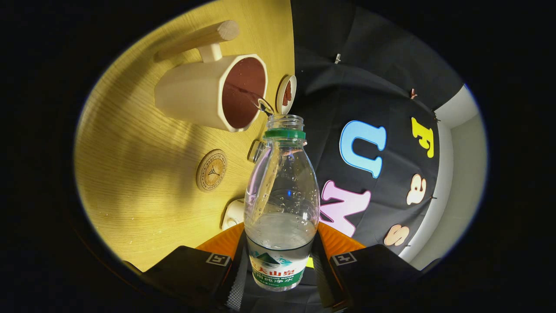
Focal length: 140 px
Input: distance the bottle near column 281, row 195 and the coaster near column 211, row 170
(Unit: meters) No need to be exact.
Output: 0.23
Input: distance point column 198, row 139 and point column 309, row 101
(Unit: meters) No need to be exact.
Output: 0.72
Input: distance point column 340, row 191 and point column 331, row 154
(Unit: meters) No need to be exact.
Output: 0.22
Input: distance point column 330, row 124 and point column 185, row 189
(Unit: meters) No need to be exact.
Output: 0.73
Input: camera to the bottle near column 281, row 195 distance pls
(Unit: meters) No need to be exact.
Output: 0.09
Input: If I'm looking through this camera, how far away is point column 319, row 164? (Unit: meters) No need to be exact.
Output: 0.69
